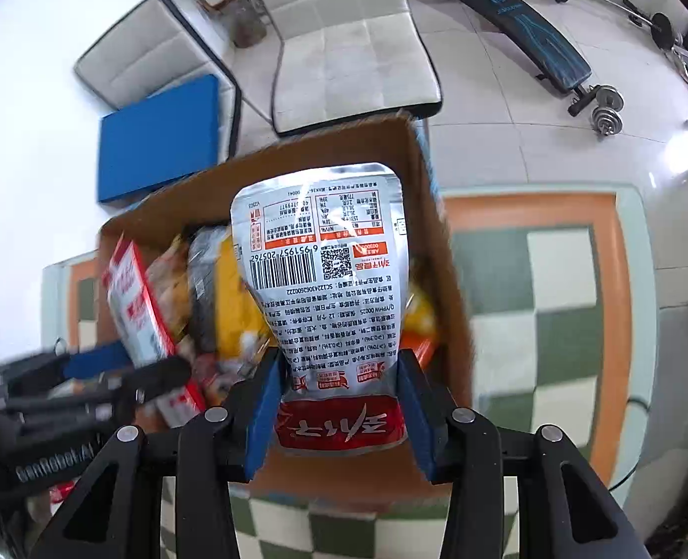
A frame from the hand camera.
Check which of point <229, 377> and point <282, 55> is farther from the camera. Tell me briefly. Point <282, 55>, it's more distant.
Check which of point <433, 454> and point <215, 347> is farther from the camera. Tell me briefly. Point <215, 347>, it's more distant.
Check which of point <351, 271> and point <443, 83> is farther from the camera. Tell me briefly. Point <443, 83>, it's more distant.
